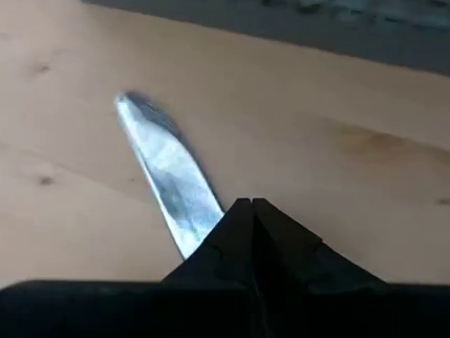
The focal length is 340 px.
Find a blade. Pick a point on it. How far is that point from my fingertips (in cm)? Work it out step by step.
Where the fingertips would meet: pixel (252, 208), depth ≈ 10.9 cm
Blade: pixel (179, 185), depth ≈ 12.0 cm
Ahead = object depth − fingertip depth = 12.0 − 10.9 = 1.1 cm
Right of the fingertips ≈ -2.5 cm
Down from the fingertips ≈ -0.6 cm
Total distance = √(ahead² + right² + down²) = √(1.1² + (-2.5)² + (-0.6)²) = 2.8 cm
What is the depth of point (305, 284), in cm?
5.8
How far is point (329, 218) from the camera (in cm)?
10.8
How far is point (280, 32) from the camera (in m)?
0.124
